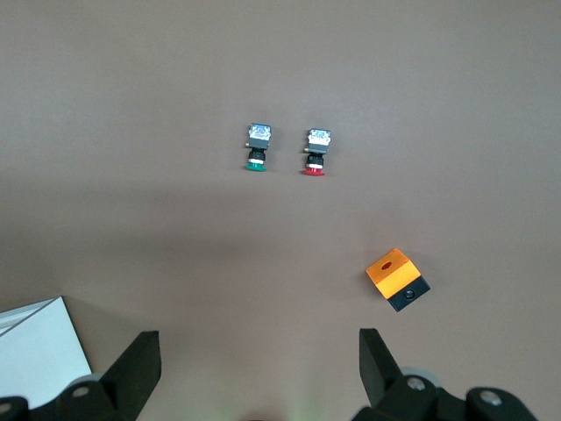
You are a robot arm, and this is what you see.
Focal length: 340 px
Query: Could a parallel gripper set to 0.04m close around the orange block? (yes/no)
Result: No
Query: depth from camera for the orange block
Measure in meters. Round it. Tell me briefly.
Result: About 0.57m from the camera.
